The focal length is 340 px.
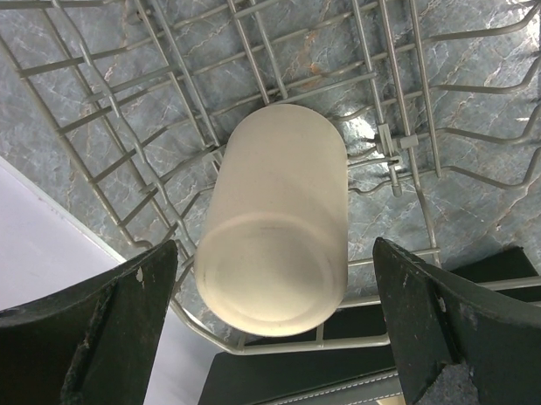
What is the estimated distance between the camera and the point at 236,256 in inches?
5.00

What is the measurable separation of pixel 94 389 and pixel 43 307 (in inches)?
0.94

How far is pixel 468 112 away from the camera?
0.22m

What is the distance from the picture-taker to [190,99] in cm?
25.0

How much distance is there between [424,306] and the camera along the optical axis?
0.317ft

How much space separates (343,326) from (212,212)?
225 millimetres

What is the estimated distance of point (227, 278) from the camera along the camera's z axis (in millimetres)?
132

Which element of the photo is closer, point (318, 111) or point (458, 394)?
point (458, 394)

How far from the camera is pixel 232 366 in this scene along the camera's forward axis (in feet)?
1.23

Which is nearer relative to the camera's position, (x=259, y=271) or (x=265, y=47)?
(x=259, y=271)

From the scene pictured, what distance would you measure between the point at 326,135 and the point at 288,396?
0.765ft

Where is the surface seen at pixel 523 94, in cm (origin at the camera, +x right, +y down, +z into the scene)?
(15.8, -6.7, 20.8)

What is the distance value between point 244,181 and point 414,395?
0.318ft

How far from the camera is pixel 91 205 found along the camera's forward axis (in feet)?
1.06

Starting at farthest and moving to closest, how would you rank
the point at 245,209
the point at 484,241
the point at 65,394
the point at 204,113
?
1. the point at 484,241
2. the point at 204,113
3. the point at 245,209
4. the point at 65,394

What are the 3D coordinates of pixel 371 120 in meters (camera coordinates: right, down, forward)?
(0.069, -0.056, 0.234)

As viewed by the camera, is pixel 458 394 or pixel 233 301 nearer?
pixel 458 394

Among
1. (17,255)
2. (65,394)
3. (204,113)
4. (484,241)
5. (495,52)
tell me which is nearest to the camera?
(65,394)

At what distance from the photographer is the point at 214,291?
136 mm

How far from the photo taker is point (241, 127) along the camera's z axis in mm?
216

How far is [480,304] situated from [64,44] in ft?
0.73

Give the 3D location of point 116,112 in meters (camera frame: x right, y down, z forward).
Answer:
(-0.087, -0.051, 0.196)

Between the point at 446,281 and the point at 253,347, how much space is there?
0.580 feet
